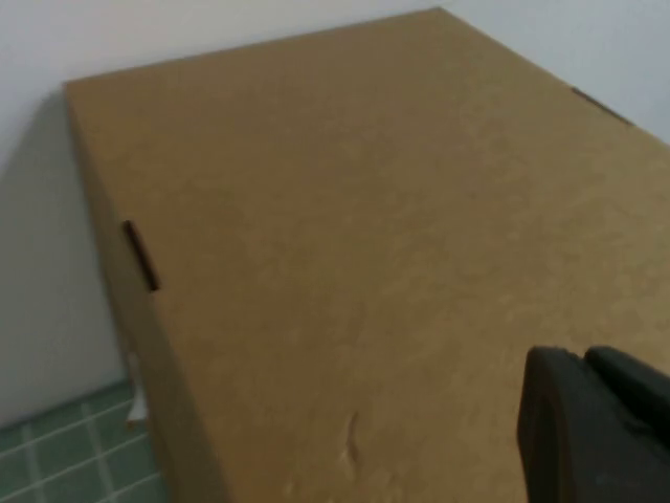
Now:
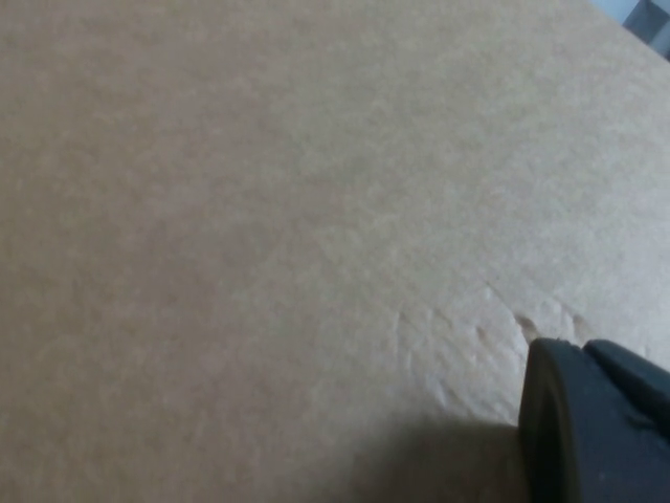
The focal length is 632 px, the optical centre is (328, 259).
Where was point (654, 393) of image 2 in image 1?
on the gripper
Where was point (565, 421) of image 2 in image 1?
on the gripper
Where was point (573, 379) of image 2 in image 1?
on the gripper
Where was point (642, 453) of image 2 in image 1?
on the gripper
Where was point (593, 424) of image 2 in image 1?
on the gripper
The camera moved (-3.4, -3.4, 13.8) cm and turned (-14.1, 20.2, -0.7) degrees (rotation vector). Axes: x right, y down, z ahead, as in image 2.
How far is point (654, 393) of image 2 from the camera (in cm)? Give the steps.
Match in image 1: it moves with the camera, so can't triangulate
Depth ≈ 9.2 cm
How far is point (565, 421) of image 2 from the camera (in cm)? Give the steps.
Match in image 1: it moves with the camera, so can't triangulate
Depth ≈ 8.5 cm
